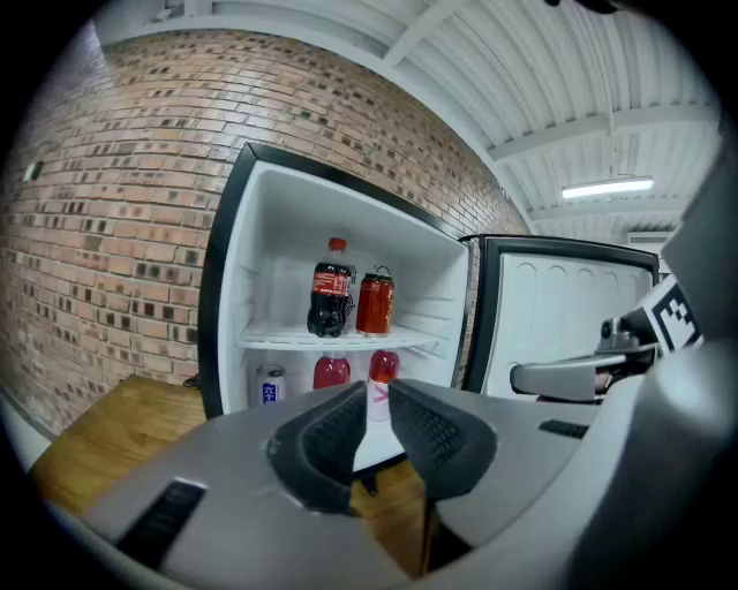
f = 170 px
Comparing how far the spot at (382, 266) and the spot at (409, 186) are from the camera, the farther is the spot at (409, 186).
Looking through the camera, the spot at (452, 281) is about thirty-four centimetres away.
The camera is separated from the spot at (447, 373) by thirty-two centimetres.
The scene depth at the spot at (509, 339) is twenty-six centimetres.
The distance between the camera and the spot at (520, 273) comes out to twenty-six centimetres.
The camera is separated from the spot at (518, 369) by thirteen centimetres.
